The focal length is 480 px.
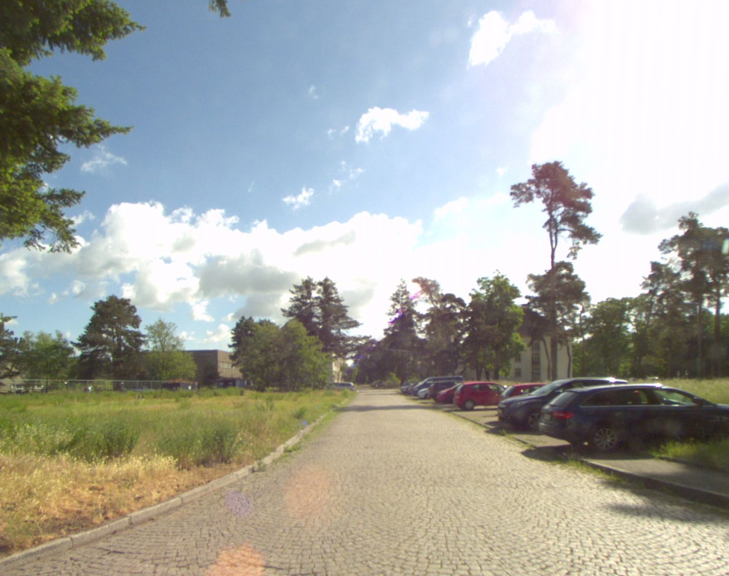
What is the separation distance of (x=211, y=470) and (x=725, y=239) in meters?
66.9

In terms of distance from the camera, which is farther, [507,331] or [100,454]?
[507,331]

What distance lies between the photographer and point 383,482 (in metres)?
7.53

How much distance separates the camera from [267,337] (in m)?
65.0

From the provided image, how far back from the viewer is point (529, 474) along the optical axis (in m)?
8.38

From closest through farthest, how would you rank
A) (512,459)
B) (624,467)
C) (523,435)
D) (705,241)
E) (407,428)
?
(624,467) < (512,459) < (523,435) < (407,428) < (705,241)

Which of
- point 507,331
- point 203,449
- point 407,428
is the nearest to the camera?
point 203,449

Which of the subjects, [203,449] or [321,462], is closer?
[203,449]

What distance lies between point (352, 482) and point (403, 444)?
483 centimetres

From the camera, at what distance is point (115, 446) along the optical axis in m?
8.71

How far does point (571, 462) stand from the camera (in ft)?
31.5

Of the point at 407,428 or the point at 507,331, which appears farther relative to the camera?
the point at 507,331

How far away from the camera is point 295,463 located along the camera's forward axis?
9738mm

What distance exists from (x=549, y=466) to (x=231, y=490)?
253 inches

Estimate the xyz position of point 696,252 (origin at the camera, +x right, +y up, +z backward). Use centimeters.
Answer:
(3862, 349, -6027)

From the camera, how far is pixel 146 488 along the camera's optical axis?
246 inches

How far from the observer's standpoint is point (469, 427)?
17119 mm

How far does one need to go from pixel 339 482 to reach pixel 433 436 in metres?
6.62

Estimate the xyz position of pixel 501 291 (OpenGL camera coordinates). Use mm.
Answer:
(21319, -1127, -78550)

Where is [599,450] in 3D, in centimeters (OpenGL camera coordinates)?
(491, -343, -980)

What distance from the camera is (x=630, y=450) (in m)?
9.81

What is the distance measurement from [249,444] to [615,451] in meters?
7.92

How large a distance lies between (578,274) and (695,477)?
219 ft
